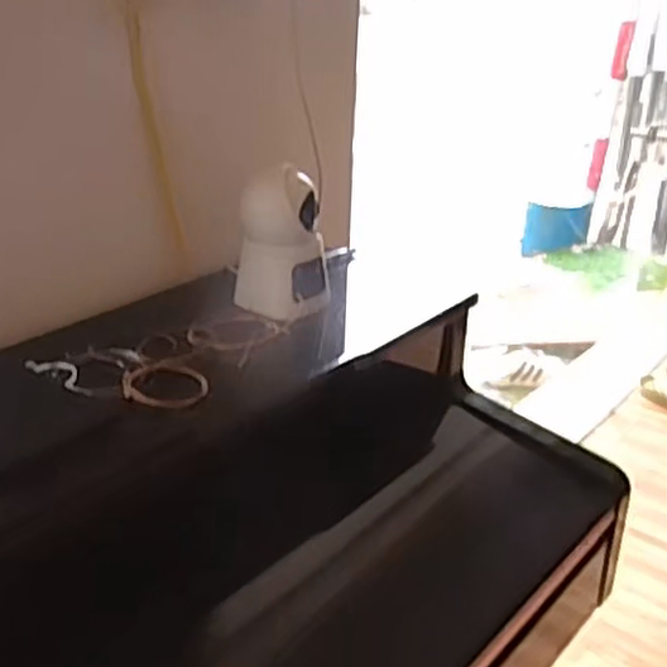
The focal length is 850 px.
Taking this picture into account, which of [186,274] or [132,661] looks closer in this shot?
[132,661]

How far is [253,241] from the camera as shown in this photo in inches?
29.71

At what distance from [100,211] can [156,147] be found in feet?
0.266

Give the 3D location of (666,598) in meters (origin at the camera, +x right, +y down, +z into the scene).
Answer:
(0.689, 0.549, 1.821)

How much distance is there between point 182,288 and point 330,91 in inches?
12.41

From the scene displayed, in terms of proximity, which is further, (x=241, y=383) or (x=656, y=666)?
(x=656, y=666)

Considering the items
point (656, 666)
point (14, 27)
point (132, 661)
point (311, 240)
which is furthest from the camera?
point (656, 666)

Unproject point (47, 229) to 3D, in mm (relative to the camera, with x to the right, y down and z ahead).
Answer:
(-250, -91, 725)

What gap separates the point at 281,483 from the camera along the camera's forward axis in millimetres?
718

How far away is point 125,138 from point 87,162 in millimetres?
43

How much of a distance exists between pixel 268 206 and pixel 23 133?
0.704 ft

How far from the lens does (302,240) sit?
0.755 m

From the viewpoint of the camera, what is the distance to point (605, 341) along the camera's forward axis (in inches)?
106.03

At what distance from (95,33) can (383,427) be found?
441 mm

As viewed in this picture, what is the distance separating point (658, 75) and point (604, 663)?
1371mm

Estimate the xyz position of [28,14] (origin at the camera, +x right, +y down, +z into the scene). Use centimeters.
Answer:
(-24.6, -25.7, 66.2)

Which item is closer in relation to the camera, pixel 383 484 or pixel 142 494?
pixel 142 494

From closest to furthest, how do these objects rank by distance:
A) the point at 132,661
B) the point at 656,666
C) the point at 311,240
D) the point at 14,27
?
1. the point at 132,661
2. the point at 14,27
3. the point at 311,240
4. the point at 656,666

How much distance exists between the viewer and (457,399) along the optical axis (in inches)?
33.90

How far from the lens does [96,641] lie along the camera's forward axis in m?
0.567

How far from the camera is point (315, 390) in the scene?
29.20 inches

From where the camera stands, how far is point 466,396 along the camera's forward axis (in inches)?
34.07

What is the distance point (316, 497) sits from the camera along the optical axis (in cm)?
76.2
